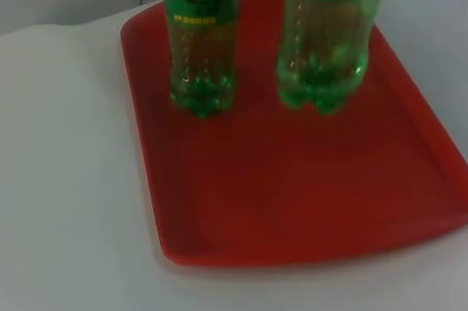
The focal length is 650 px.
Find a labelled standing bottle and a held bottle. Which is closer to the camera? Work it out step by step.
Labelled standing bottle: at (201, 46), depth ≈ 55.4 cm
Held bottle: at (325, 48), depth ≈ 43.7 cm
Compare the depths: 43.7 < 55.4
Closer: held bottle
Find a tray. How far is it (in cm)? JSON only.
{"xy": [286, 252], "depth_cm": 48.6}
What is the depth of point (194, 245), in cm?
51.0
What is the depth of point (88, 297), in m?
0.49
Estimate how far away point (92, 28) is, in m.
0.73
